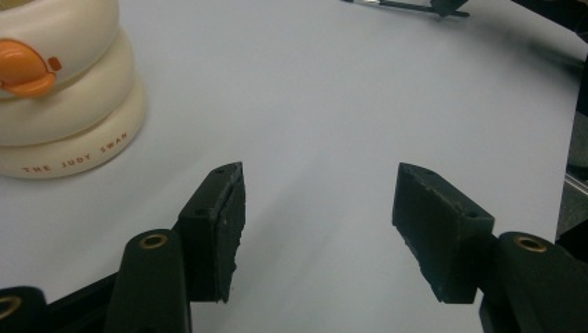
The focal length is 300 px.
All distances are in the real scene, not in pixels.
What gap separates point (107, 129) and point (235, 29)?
0.167m

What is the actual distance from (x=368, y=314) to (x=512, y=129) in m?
0.240

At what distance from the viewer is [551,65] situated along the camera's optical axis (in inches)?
14.57

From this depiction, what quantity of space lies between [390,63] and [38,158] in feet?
0.971

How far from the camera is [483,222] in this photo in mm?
69

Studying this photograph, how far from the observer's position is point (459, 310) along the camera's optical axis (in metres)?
0.190

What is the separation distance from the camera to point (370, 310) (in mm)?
179

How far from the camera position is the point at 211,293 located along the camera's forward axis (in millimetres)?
73

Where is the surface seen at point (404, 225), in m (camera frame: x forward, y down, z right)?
(0.094, 0.018, 0.034)

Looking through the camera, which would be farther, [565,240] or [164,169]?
[565,240]

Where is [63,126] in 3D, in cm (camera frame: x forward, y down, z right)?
(14.6, -1.9, -11.3)

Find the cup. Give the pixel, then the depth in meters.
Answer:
[63,104], 0.140 meters

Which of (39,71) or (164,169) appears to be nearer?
(39,71)

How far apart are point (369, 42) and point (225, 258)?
0.997ft

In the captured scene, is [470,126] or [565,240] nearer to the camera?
[470,126]

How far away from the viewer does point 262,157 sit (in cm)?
21.9

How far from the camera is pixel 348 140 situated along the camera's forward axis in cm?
24.3

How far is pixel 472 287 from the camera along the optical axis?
0.073 m
